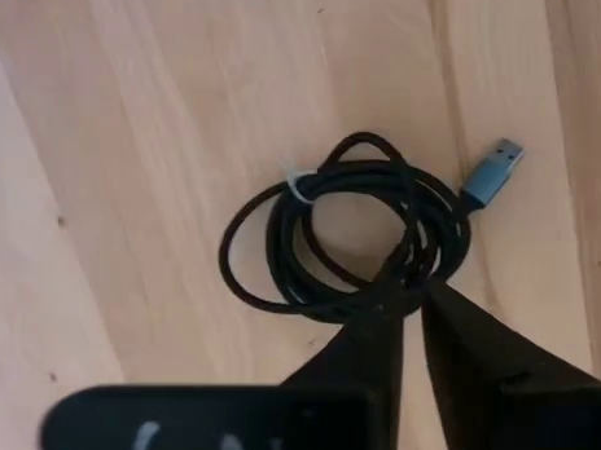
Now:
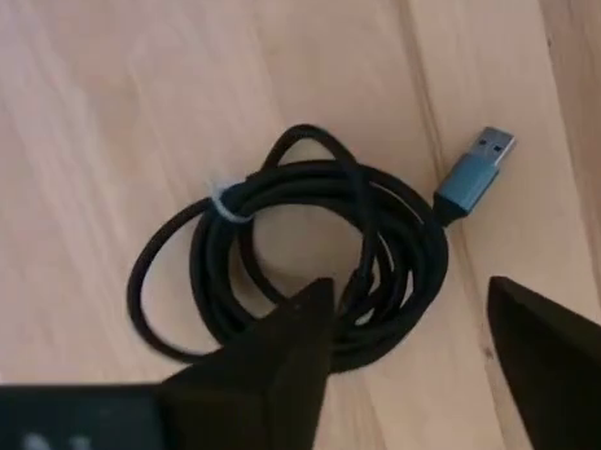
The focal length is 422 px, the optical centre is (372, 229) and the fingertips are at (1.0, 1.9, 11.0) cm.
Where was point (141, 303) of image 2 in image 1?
[227, 264]
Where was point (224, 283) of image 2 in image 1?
[291, 252]
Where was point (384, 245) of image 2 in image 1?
[419, 227]
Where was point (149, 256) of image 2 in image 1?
[236, 228]
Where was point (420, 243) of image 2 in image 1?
[448, 227]
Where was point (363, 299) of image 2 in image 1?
[400, 268]
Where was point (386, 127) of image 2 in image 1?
[424, 132]
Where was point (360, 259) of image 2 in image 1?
[397, 237]
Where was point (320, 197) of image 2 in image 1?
[371, 188]
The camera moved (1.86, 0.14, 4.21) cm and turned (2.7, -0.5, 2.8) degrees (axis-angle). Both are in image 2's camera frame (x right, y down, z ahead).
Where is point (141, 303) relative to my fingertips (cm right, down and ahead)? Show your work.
In image 1: (227, 264)
Lens distortion: small
Corrected for the turn = (227, 264) rotated by (-2.7, 0.5, -2.8) degrees = (233, 291)
Shift in x = 233 - 141 = 92 px
Pixels from centre = 233 - 372 = -139 px
Depth = (focal length * move right - pixels from centre * move ahead) / shift = (422 * 1.86 - (-139) * 4.21) / 92 = (784.92 - (-585.19)) / 92 = 1370.11 / 92 = 14.9 cm
Right of the camera = (x - centre x) * depth / focal length = (141 - 372) * 14.9 / 422 = -8.2 cm
Down from the camera = (y - centre y) * depth / focal length = (303 - 229) * 14.9 / 422 = 2.6 cm
From the fingertips = (right, down, depth) - fingertips = (-8.2, 2.6, 14.9) - (1.0, 1.9, 11.0) = (-9.2, 0.7, 3.9) cm
Is that point where the fingertips would close? no
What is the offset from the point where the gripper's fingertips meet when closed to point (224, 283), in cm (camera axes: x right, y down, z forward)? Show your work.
In image 1: (291, 252)
Lens distortion: small
Corrected for the turn = (291, 252) rotated by (-2.7, 0.5, -2.8) degrees = (296, 276)
Shift in x = 296 - 224 = 72 px
Pixels from centre = 296 - 372 = -76 px
Depth = (focal length * move right - pixels from centre * move ahead) / shift = (422 * 1.86 - (-76) * 4.21) / 72 = (784.92 - (-319.96)) / 72 = 1104.88 / 72 = 15.3 cm
Right of the camera = (x - centre x) * depth / focal length = (224 - 372) * 15.3 / 422 = -5.4 cm
Down from the camera = (y - centre y) * depth / focal length = (283 - 229) * 15.3 / 422 = 2.0 cm
From the fingertips = (right, down, depth) - fingertips = (-5.4, 2.0, 15.3) - (1.0, 1.9, 11.0) = (-6.4, 0.1, 4.3) cm
Is that point where the fingertips would close? no
